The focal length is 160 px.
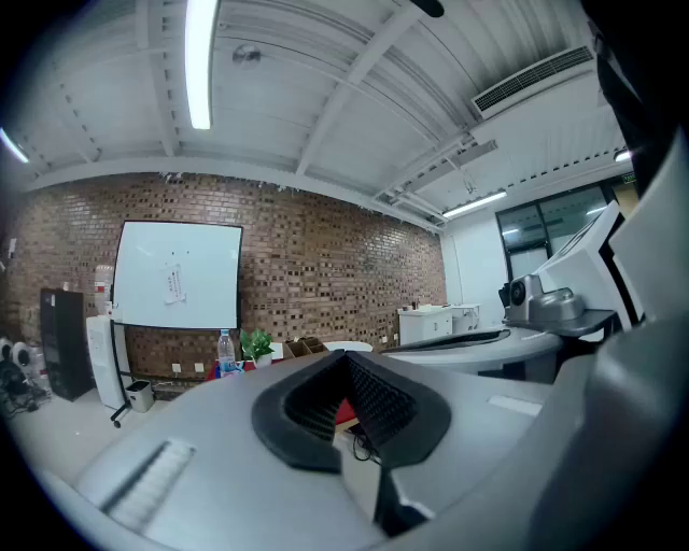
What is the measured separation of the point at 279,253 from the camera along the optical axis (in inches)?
69.05

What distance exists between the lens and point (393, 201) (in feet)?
9.200

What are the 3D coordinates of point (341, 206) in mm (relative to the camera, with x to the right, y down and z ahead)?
(-47, -992, 2296)

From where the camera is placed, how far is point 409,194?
2421 mm

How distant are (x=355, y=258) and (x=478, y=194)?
303.3cm

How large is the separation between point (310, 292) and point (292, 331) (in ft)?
1.635

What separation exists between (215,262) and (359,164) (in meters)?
2.213

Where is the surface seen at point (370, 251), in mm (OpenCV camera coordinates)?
(394, -334, 2439)

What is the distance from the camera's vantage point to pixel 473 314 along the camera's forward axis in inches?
102.16

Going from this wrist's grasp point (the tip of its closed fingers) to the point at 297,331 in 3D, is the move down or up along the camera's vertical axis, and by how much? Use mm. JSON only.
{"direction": "down", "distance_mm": 607}

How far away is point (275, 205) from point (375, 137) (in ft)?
4.921

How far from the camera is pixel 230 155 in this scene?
5.181 ft

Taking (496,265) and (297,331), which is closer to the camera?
(297,331)

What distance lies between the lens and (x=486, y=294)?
2.828 meters

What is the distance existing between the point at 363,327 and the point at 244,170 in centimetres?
257.2

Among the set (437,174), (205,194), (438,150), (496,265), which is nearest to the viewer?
(205,194)

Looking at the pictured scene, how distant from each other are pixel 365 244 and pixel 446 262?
8.032ft

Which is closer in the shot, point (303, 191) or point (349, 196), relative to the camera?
point (303, 191)

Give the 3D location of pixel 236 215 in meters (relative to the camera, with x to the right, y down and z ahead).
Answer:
(-1.199, -0.636, 1.550)

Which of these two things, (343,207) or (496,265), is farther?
(496,265)

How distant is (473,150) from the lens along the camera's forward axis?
1618 mm

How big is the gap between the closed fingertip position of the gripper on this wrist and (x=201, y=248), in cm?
159.4

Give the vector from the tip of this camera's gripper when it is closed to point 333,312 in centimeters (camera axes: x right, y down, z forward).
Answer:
(-15.4, 43.7, 187.0)

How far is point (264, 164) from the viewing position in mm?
1801

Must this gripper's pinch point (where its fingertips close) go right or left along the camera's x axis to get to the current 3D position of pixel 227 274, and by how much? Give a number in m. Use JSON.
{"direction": "left", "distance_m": 0.997}

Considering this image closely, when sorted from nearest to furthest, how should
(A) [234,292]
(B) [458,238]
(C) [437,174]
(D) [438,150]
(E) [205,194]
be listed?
(A) [234,292]
(E) [205,194]
(D) [438,150]
(C) [437,174]
(B) [458,238]

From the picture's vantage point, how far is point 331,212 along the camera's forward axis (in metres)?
2.185
